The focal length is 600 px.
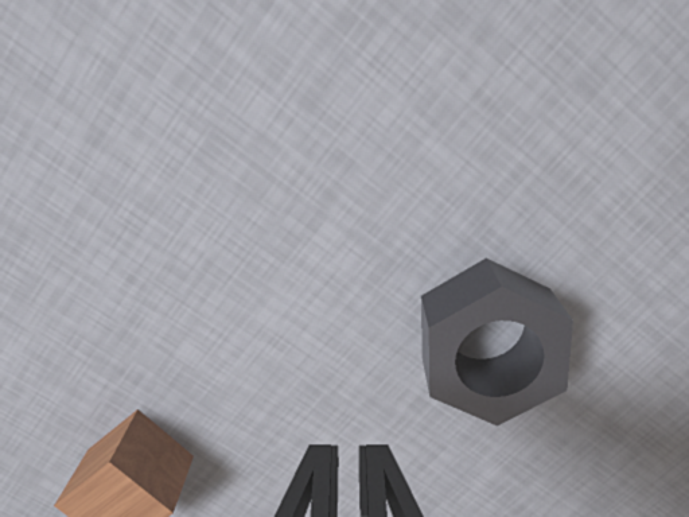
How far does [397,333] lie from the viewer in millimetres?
186

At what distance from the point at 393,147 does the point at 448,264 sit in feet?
0.127

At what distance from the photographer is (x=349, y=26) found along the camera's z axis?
15.3 centimetres

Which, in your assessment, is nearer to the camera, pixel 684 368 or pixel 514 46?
pixel 514 46

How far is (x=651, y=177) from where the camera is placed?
167mm

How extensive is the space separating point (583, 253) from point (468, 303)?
0.137 feet

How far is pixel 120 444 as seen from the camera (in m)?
0.182

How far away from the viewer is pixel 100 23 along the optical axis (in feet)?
0.505

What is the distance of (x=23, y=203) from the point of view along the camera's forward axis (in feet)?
0.565

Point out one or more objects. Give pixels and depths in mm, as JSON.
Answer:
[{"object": "nut", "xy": [509, 370], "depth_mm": 180}, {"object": "cube", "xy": [128, 473], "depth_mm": 178}]

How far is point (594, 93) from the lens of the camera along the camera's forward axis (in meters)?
0.159

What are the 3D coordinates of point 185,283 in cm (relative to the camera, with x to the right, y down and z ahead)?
(-4.8, 0.7, 18.1)

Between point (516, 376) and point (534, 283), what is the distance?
2.8 cm

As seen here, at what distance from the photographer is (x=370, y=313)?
18.4cm

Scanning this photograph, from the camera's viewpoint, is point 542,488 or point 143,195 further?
point 542,488

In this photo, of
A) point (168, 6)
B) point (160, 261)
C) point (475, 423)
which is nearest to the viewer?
point (168, 6)

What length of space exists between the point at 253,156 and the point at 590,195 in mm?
94

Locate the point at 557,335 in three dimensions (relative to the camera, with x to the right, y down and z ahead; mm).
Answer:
(58, 21, 163)
